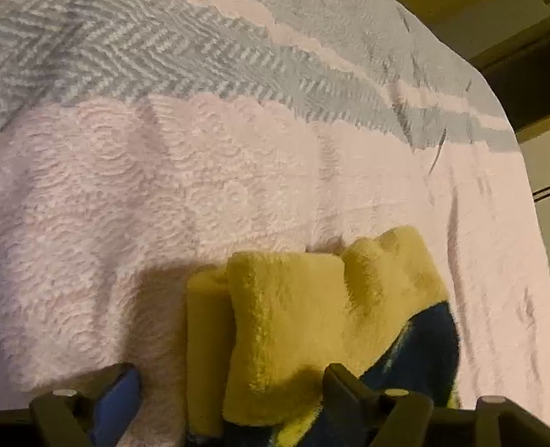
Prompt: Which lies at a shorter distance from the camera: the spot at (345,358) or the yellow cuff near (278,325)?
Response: yellow cuff near (278,325)

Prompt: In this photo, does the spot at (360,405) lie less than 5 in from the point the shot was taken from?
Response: Yes.

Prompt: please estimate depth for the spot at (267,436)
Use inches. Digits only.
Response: 4.6

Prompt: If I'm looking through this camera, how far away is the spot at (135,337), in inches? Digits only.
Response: 4.7

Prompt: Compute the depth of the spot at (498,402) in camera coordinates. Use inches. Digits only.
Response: 3.3

